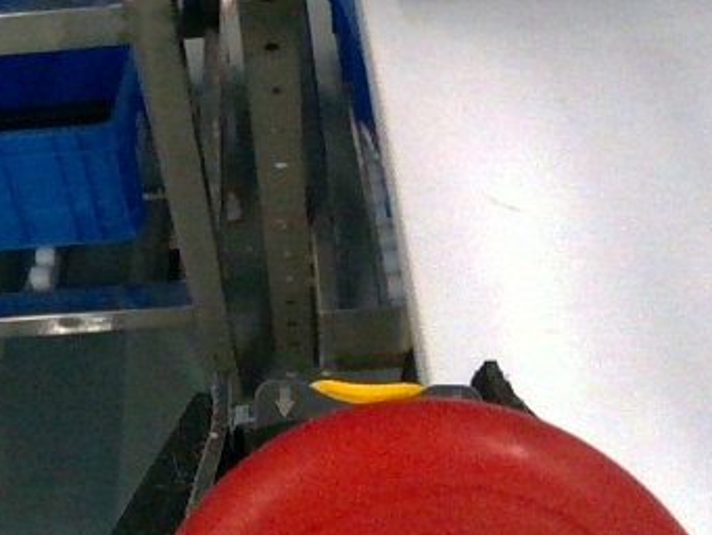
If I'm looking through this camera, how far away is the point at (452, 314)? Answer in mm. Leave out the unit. 380
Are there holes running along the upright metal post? Yes, the metal post has a row of holes in it.
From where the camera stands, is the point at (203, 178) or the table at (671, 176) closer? table at (671, 176)
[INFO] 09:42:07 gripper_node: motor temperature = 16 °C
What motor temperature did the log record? 16 °C
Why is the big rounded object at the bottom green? It's actually red, not green.
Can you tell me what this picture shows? It looks down past a gripper at a rounded object, with a plain pale surface on one side and metal racking holding a plastic bin on the other.
